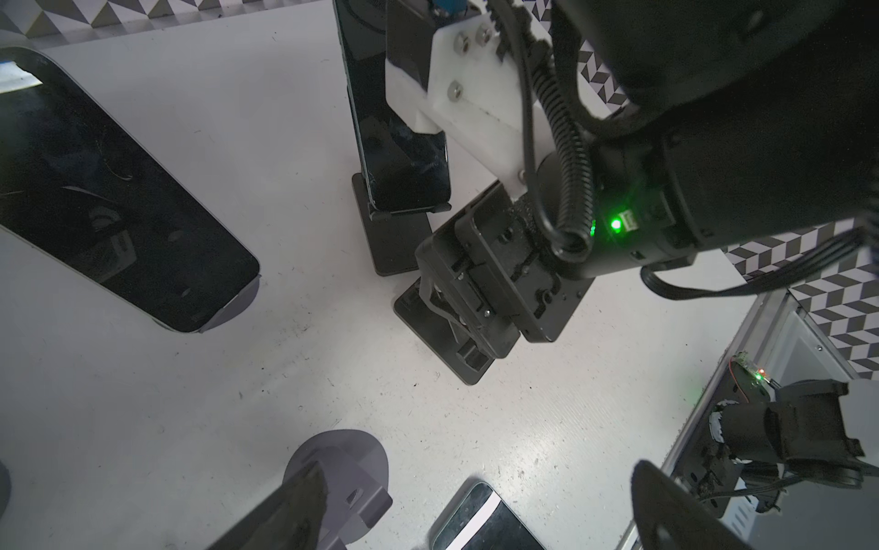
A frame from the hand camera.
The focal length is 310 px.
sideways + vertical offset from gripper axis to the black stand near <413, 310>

In the tool frame, pointing the fingers straight at the black stand near <413, 310> calls for a shift of 5.4 centimeters to the left and 7.0 centimeters down.

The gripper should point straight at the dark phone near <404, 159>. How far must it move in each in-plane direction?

For the TCP to aim directly at the dark phone near <404, 159>, the required in-plane correction is 5.3 centimeters to the left and 6.6 centimeters up.

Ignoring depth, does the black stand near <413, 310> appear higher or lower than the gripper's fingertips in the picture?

In the picture, the black stand near <413, 310> appears higher than the gripper's fingertips.

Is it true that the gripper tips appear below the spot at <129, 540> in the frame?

No.

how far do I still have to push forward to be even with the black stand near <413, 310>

The forward distance from the fingertips along the tool axis to the black stand near <413, 310> is 21.6 centimeters.

